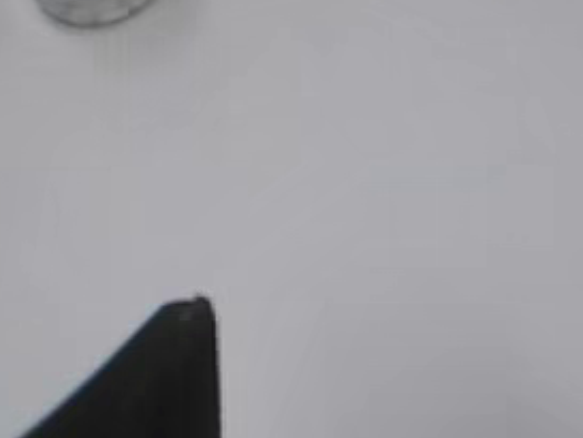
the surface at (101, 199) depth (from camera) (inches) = 16.1
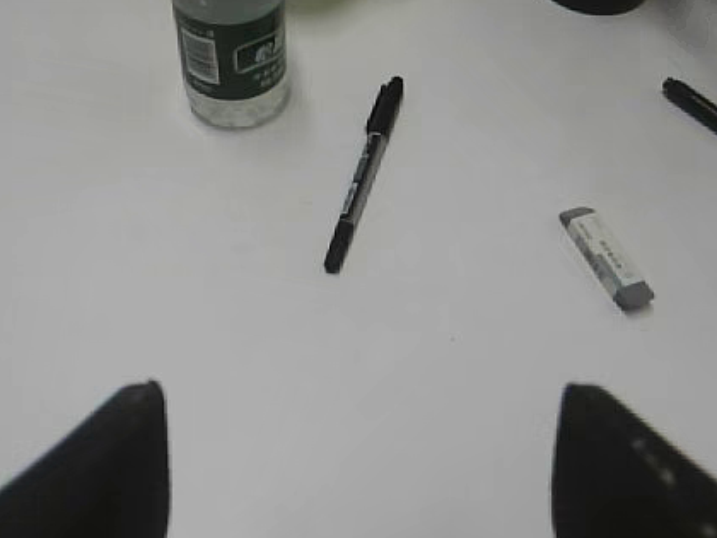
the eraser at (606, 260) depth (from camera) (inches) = 16.6
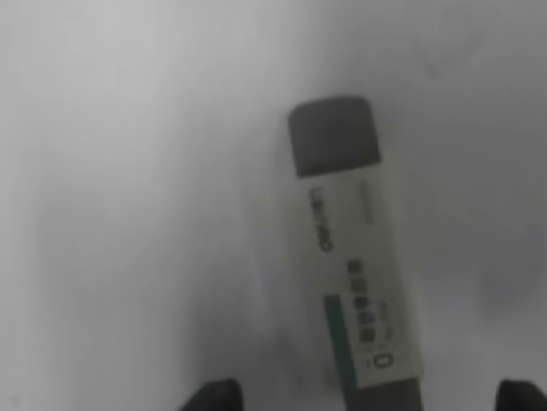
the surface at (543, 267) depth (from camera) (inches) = 5.7
